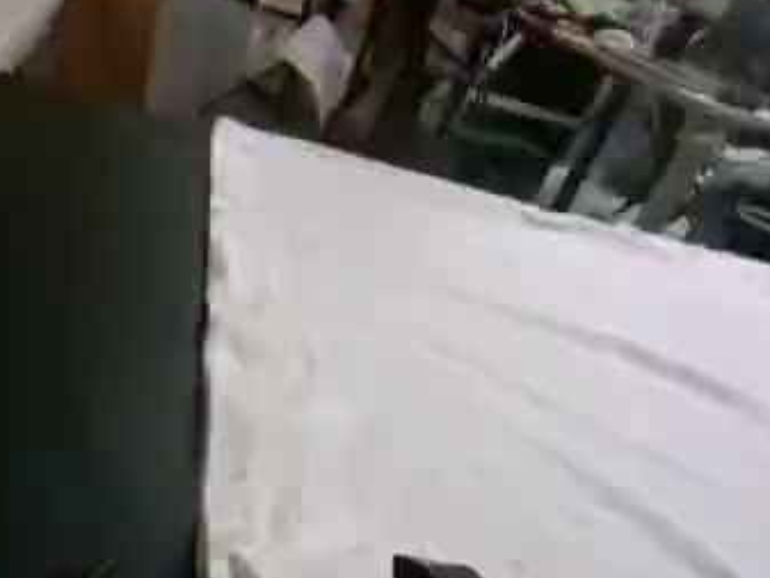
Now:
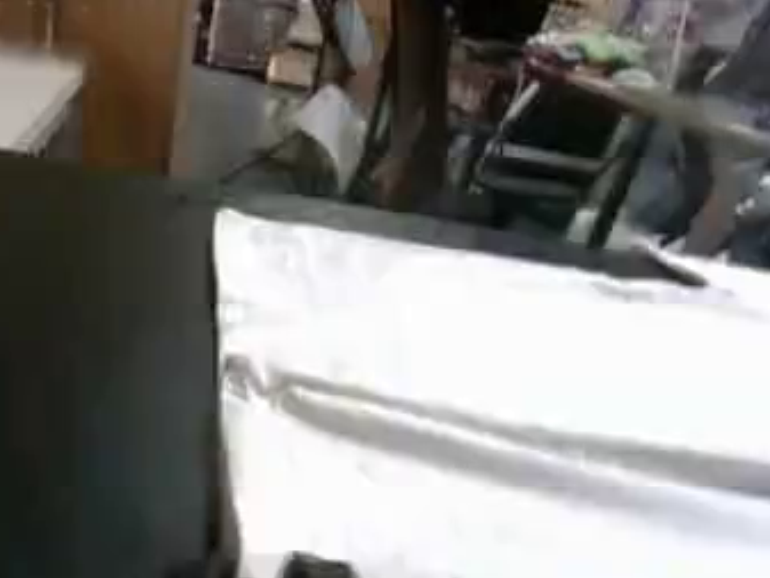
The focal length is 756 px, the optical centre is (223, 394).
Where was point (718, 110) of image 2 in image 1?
[688, 79]
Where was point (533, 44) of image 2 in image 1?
out of view
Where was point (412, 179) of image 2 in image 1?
[386, 124]
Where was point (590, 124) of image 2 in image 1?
[571, 80]
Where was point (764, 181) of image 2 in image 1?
[725, 153]
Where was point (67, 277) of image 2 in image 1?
[37, 195]
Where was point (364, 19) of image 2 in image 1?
out of view
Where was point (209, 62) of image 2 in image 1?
out of view
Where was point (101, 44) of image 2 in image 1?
out of view
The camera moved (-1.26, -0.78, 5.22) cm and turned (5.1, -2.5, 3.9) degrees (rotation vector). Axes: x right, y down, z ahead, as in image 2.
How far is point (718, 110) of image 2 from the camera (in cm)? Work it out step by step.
Match in image 1: (688, 79)
Lens distortion: small
With the camera's turn undone = (688, 79) rotated by (-5.1, 2.5, -3.9) degrees = (697, 117)
Shift in x = 697 − 718 = -21 px
Pixels from centre = 697 − 223 = 474 px
Depth = (focal length × move right − pixels from centre × move ahead) ÷ shift = (756 × (-1.26) − 474 × 5.22) ÷ (-21) = (-952.56 − 2474.28) ÷ (-21) = -3426.84 ÷ (-21) = 163.2 cm
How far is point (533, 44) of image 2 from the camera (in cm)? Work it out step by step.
Match in image 1: out of view, so can't triangulate
Depth by eye ≈ 212.1 cm
